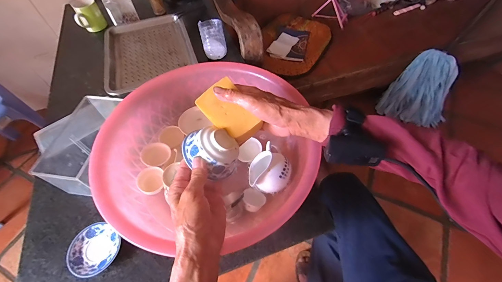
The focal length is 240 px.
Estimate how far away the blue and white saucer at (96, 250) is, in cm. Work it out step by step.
Endpoints: (114, 229), (70, 273)
Real size ≈ 11.5 cm
Size in the image = √((114 − 70)² + (273 − 229)²) = 62 px
Depth = focal length × real size / size in the image = 240 × 11.5 / 62 = 44.5 cm
